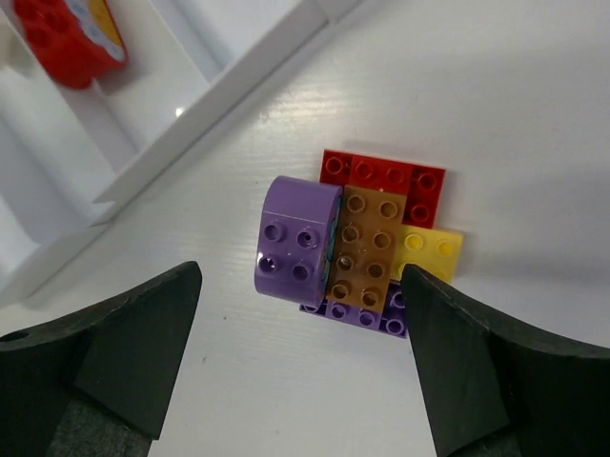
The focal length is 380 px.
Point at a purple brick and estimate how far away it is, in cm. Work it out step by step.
Position in the image: (299, 216)
Opposite edges: (286, 299), (305, 181)
Size in the image = √((305 − 286)² + (299 − 181)²) = 120 px
Actual size ≈ 5.7 cm
Distance = focal length × actual size ÷ size in the image = 380 × 5.7 ÷ 120 = 18.1 cm
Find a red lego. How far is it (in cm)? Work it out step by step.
Position in the image: (72, 37)
Opposite edges: (32, 51), (111, 16)
Size in the image = √((111 − 32)² + (51 − 16)²) = 86 px
Actual size ≈ 4.9 cm
Distance = focal length × actual size ÷ size in the image = 380 × 4.9 ÷ 86 = 21.7 cm
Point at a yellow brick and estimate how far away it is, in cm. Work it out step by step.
Position in the image: (433, 249)
Opposite edges: (394, 251), (457, 261)
Size in the image = √((457 − 394)² + (261 − 251)²) = 64 px
Actual size ≈ 3.2 cm
Distance = focal length × actual size ÷ size in the image = 380 × 3.2 ÷ 64 = 19.0 cm
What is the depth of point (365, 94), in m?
0.206
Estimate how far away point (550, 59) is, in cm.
18.0
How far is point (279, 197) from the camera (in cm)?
17.7
